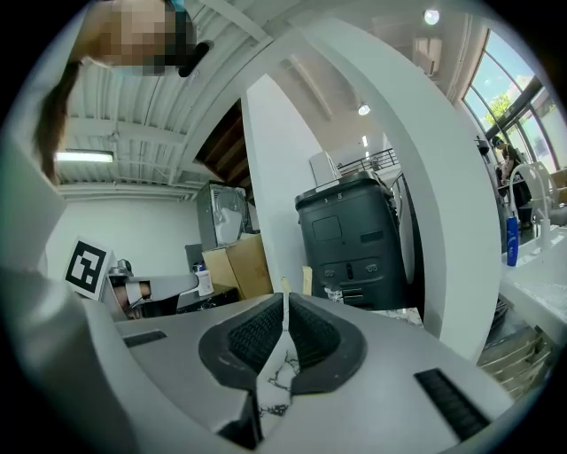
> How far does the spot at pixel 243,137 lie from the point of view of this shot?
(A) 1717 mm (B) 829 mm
(A) 1717 mm
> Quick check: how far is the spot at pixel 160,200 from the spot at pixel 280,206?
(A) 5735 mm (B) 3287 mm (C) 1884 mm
(B) 3287 mm
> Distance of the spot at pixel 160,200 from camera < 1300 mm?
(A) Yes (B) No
(B) No
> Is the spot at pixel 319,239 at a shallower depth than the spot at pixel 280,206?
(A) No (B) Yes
(B) Yes
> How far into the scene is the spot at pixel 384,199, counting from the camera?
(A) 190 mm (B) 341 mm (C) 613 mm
(C) 613 mm
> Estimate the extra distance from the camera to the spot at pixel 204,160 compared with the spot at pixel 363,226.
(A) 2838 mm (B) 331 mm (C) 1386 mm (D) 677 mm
(C) 1386 mm
